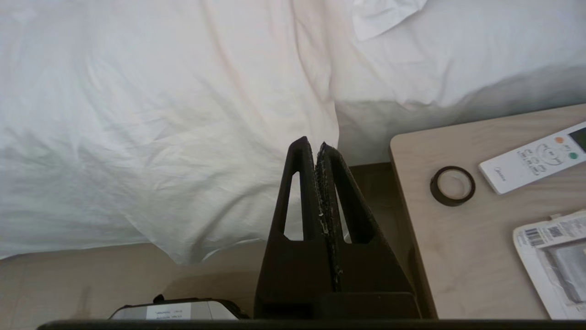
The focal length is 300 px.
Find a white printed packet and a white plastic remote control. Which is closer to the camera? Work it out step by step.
White printed packet: at (553, 256), depth ≈ 36.3 cm
White plastic remote control: at (535, 158), depth ≈ 41.5 cm
Comparison: 36.3 < 41.5
Closer to the camera: white printed packet
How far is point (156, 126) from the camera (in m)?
0.417
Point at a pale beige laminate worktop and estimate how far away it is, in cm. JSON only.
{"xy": [462, 256], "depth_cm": 39.1}
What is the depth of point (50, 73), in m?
0.474
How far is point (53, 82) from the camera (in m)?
0.470
